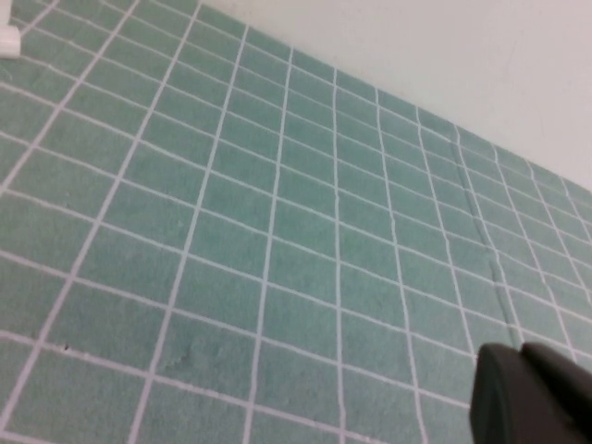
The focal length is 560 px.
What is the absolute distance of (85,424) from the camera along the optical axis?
22.6 cm

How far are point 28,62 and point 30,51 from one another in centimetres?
1.5

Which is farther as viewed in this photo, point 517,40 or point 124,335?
point 517,40

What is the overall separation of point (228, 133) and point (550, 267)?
12.12 inches

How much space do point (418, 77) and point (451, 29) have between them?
57 millimetres

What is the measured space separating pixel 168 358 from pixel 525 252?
357 millimetres

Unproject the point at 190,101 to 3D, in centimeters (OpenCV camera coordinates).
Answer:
(-7.4, -9.6, 42.1)

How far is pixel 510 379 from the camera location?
95 millimetres

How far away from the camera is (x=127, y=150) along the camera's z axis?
350 mm

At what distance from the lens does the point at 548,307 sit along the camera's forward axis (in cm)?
45.1

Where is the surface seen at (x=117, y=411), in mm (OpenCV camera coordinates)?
(-71, 76, 235)

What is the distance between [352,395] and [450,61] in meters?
0.413

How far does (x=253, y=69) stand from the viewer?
1.646 feet

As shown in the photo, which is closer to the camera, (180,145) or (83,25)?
(180,145)

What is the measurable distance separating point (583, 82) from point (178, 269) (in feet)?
1.664

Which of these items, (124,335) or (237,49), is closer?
(124,335)

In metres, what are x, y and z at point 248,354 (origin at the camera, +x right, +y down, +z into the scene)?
(-0.021, 0.064, 0.285)

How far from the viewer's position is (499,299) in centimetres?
42.7

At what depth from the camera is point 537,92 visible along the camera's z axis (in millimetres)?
606

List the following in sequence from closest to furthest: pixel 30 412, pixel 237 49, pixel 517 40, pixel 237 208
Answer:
1. pixel 30 412
2. pixel 237 208
3. pixel 237 49
4. pixel 517 40

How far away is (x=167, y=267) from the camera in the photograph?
0.300 m

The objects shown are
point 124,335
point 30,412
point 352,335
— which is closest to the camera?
point 30,412

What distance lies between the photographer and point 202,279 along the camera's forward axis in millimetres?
304
